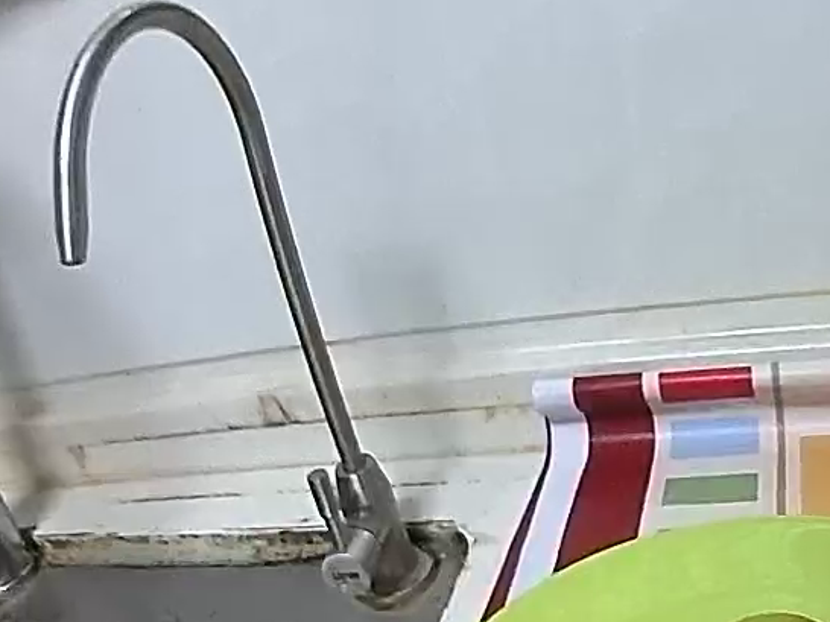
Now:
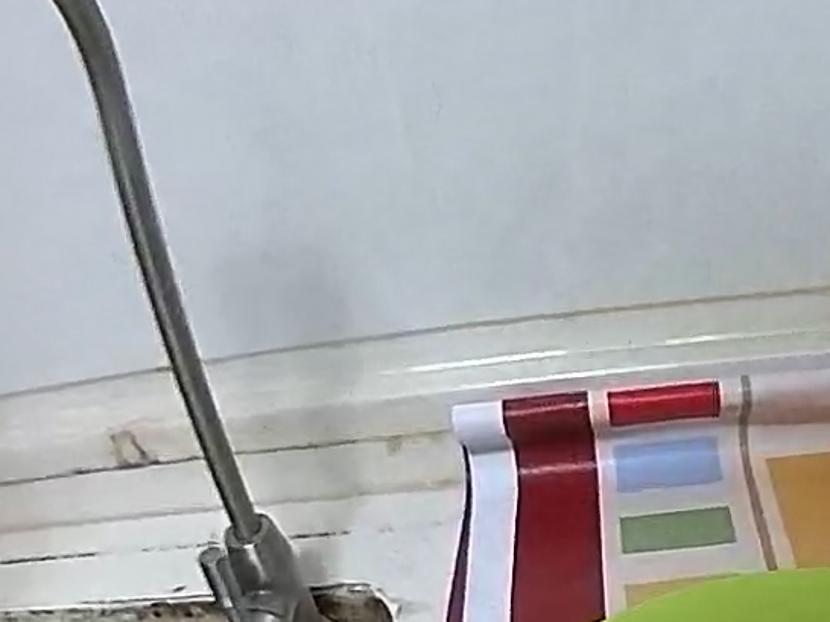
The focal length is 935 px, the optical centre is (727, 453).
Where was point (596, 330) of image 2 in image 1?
[655, 323]
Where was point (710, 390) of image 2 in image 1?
[744, 373]
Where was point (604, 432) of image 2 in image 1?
[658, 408]
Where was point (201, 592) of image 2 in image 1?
[318, 521]
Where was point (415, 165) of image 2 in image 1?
[503, 185]
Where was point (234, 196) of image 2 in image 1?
[360, 208]
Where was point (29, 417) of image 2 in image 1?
[191, 383]
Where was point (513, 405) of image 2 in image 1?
[581, 382]
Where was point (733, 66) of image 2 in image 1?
[756, 100]
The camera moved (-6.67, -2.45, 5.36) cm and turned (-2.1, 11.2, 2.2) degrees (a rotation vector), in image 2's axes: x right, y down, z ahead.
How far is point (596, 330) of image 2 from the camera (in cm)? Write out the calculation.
Match in image 1: (655, 323)
Lens distortion: small
Without the rotation = (655, 323) rotated by (2.1, -11.2, -2.2) degrees = (459, 289)
Disparity in x = 459 − 596 = -137 px
Pixels from centre = 459 − 727 = -268 px
Depth = (focal length × move right − pixels from centre × move ahead) ÷ disparity = (935 × (-6.67) − (-268) × 5.36) ÷ (-137) = (-6236.45 − (-1436.48)) ÷ (-137) = -4799.97 ÷ (-137) = 35.0 cm
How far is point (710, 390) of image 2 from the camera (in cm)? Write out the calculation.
Match in image 1: (744, 373)
Lens distortion: small
Without the rotation = (744, 373) rotated by (2.1, -11.2, -2.2) degrees = (555, 340)
Disparity in x = 555 − 710 = -155 px
Pixels from centre = 555 − 727 = -172 px
Depth = (focal length × move right − pixels from centre × move ahead) ÷ disparity = (935 × (-6.67) − (-172) × 5.36) ÷ (-155) = (-6236.45 − (-921.92)) ÷ (-155) = -5314.53 ÷ (-155) = 34.3 cm
